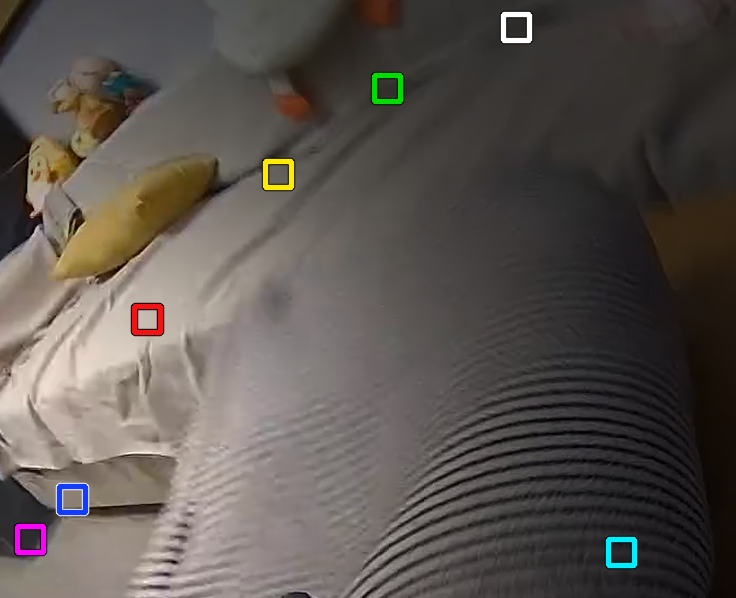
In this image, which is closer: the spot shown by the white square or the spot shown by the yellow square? the spot shown by the white square
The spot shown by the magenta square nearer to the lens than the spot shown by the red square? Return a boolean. false
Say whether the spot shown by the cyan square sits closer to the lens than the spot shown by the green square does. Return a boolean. true
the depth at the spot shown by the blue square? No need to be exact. around 2.0m
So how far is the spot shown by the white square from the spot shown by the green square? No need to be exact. around 0.3m
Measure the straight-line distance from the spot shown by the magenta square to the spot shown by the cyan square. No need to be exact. around 2.4m
